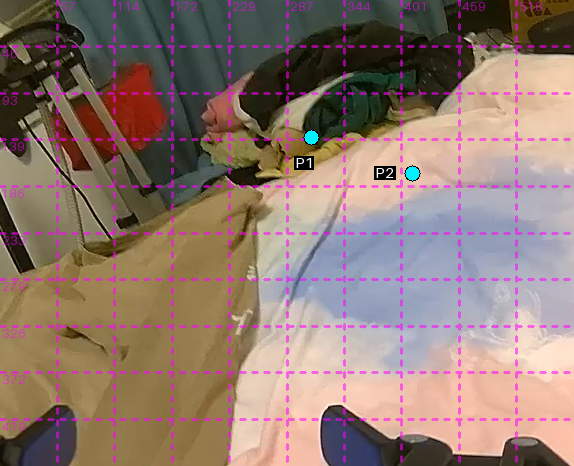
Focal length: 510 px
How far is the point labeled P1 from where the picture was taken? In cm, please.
Looks like 124.1 cm.

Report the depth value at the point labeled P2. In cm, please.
It's roughly 56.0 cm from the lens.

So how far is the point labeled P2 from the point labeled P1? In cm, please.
roughly 70.5 cm

